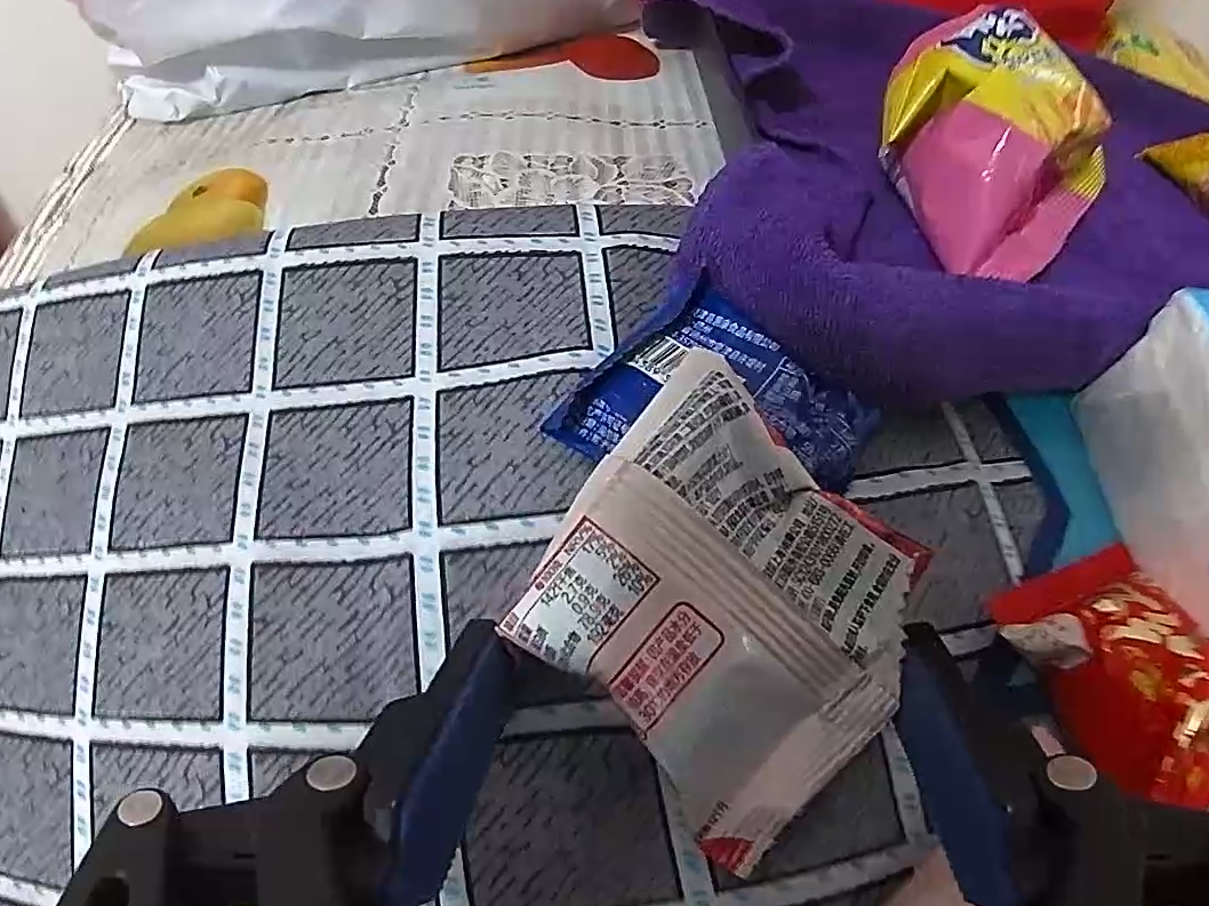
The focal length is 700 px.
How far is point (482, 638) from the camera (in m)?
0.108
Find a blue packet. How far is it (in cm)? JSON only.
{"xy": [805, 415], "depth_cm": 14.8}
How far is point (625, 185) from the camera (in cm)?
21.1
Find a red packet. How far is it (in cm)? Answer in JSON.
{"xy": [1147, 689], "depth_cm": 11.0}
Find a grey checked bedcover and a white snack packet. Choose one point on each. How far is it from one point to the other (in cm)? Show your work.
Grey checked bedcover: pixel (142, 518), depth: about 12.3 cm
White snack packet: pixel (713, 609), depth: about 10.8 cm
Difference across the image: about 13.0 cm
Depth difference = 12.3 - 10.8 = 1.5 cm
Total distance = sqrt(difference across the image^2 + depth difference^2) = sqrt(13.0^2 + 1.5^2) = 13.1 cm
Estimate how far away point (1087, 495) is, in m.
0.164
